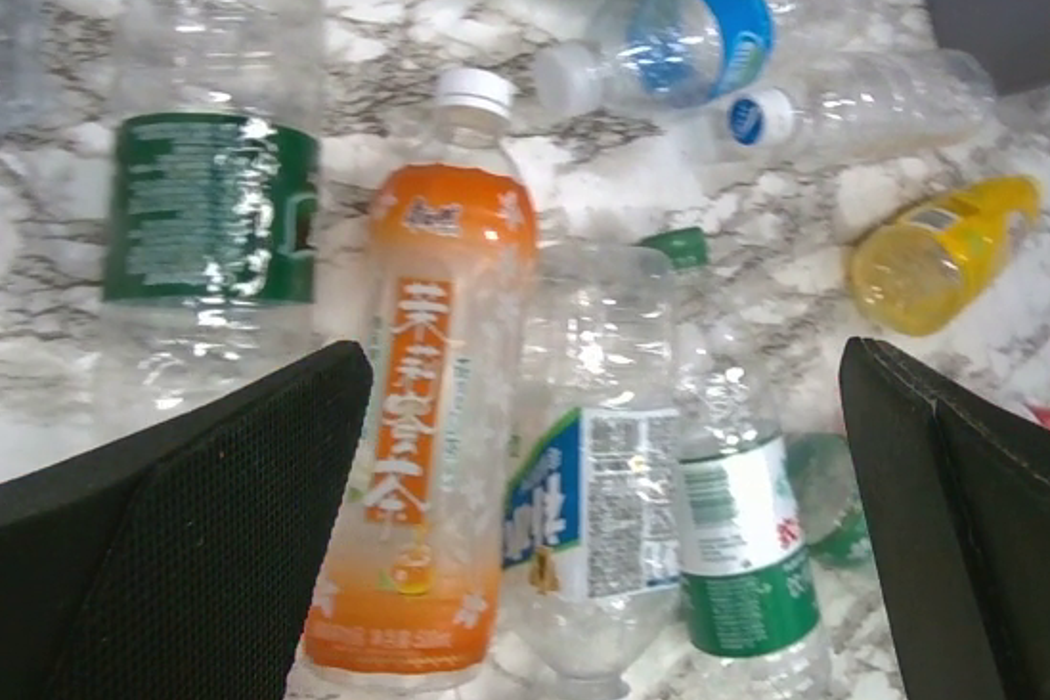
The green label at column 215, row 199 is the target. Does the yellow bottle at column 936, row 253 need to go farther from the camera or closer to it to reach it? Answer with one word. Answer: closer
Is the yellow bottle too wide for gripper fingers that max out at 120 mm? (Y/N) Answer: N
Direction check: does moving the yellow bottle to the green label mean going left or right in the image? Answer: left
